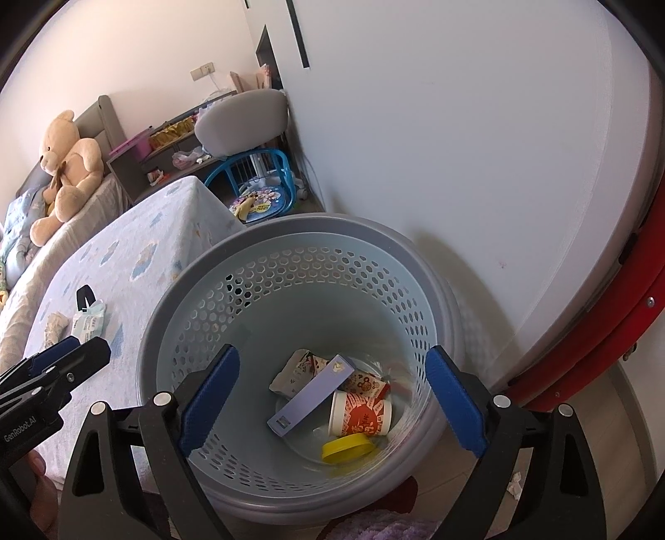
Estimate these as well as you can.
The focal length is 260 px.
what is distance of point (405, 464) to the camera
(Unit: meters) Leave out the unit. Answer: 0.097
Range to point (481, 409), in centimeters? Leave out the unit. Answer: 6.5
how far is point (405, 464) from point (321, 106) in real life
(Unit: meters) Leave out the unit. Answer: 0.553
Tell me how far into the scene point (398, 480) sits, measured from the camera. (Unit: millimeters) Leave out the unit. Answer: 94
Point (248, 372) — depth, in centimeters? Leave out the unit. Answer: 32.7
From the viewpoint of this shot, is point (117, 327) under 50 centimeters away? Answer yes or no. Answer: Yes.
